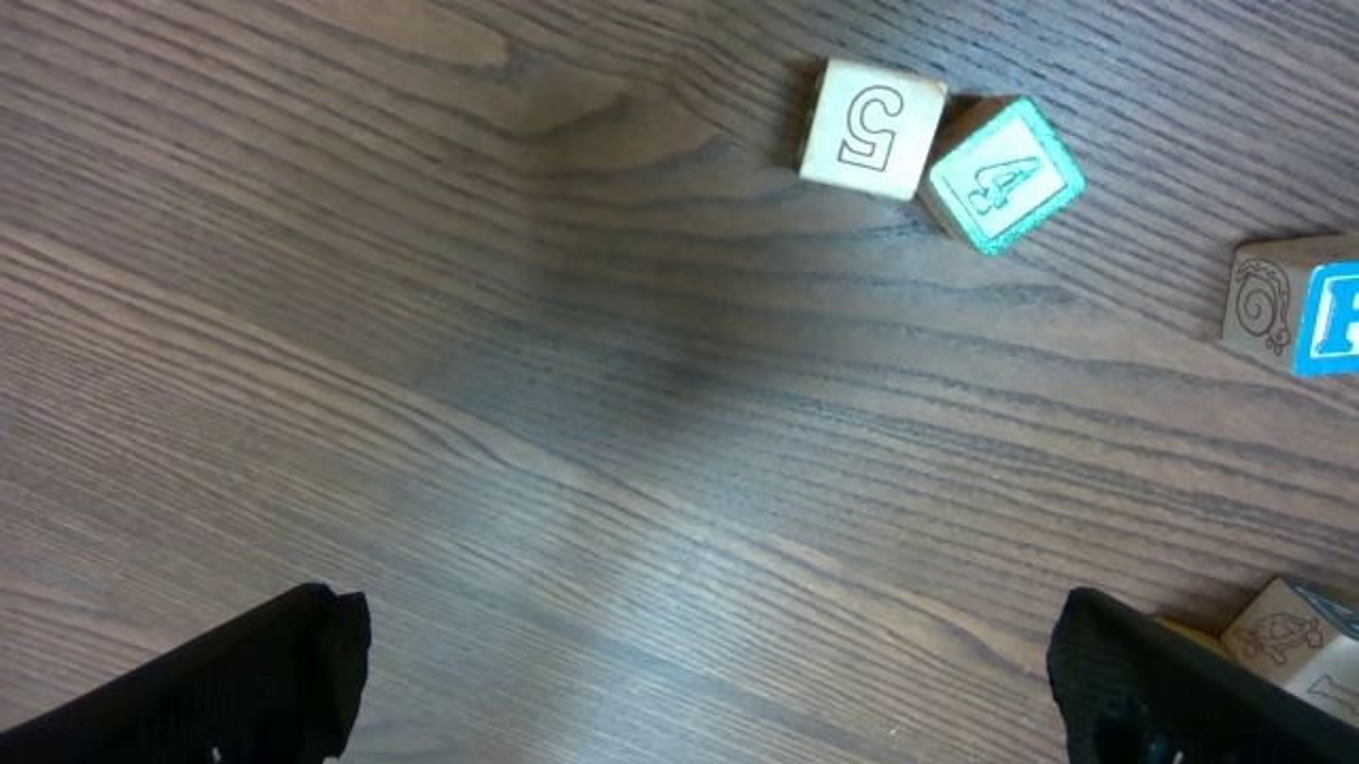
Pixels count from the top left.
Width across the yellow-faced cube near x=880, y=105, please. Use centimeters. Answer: 3
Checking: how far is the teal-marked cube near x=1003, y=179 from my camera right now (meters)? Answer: 0.17
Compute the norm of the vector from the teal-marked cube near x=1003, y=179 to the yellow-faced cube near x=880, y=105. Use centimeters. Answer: 4
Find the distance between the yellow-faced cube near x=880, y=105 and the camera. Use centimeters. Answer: 17
